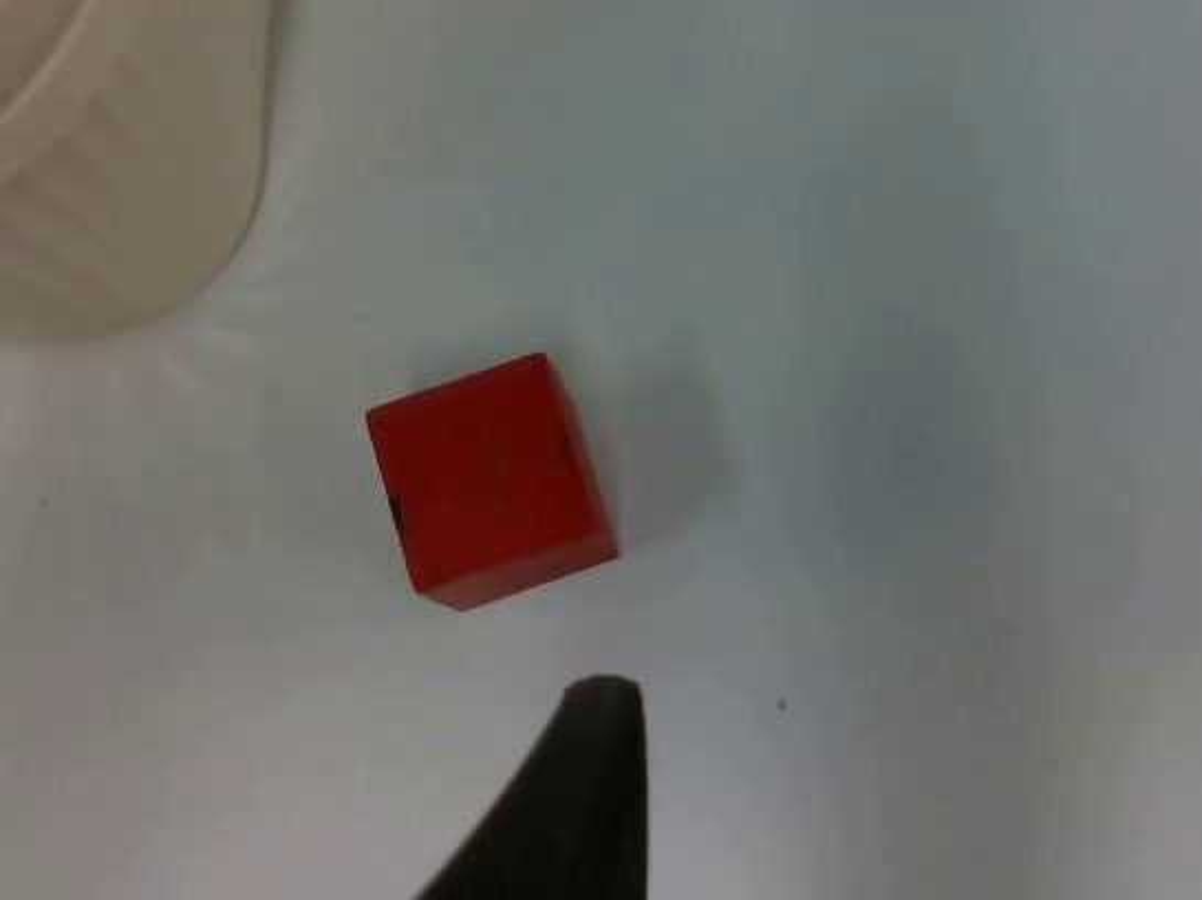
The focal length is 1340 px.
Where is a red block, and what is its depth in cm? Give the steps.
Position in the image: (488, 475)
Endpoints: (394, 516), (584, 453)
Size in the image = √((584 - 394)² + (516 - 453)²) = 200 px
Physical size ≈ 5.0 cm
Distance = focal length × physical size / size in the image = 1340 × 5.0 / 200 = 33.5 cm
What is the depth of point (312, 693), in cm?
37.8
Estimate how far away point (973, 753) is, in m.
0.364
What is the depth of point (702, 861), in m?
0.362
